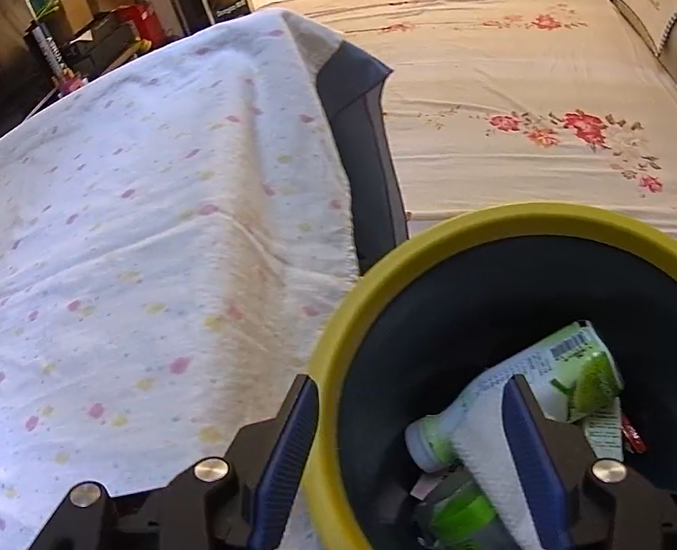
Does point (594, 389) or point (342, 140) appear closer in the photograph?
point (594, 389)

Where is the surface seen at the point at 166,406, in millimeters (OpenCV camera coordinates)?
(-69, 51, 161)

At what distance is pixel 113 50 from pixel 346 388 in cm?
215.4

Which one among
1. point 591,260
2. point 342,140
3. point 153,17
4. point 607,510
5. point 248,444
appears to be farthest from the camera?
point 153,17

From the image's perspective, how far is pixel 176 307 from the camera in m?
0.188

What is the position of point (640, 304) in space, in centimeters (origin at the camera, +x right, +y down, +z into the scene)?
(17.3, 1.7, 21.1)

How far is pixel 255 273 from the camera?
0.741 feet

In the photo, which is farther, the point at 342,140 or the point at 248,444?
the point at 342,140

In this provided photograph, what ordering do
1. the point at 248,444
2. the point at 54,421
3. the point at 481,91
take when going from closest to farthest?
the point at 248,444 → the point at 54,421 → the point at 481,91

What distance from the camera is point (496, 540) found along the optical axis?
0.745 ft

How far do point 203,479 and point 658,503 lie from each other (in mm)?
85

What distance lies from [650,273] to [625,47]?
1.441 meters

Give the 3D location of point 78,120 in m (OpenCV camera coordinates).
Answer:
(-0.247, -0.139, 0.341)

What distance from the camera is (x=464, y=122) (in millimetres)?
1023

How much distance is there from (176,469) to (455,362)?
0.648 feet

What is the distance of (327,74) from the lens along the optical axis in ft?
1.259

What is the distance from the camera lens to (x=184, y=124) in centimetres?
28.4

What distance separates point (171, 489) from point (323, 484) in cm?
11.0

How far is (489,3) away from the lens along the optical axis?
1494 millimetres

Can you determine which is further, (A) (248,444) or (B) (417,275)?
(B) (417,275)

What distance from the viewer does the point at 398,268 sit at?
222 millimetres

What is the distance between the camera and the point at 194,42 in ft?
1.104

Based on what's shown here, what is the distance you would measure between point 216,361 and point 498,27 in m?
1.604
